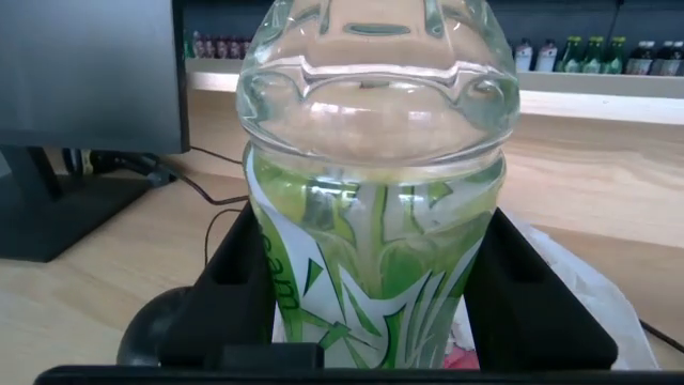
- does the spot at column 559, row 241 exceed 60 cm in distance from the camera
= No
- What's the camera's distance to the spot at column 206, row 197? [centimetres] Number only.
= 48.8
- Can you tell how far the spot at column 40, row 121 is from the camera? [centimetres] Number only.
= 38.8
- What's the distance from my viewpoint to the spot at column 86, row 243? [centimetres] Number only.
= 40.8
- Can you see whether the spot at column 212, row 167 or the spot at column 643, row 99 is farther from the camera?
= spot at column 212, row 167
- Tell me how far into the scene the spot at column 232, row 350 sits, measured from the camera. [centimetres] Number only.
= 6.2
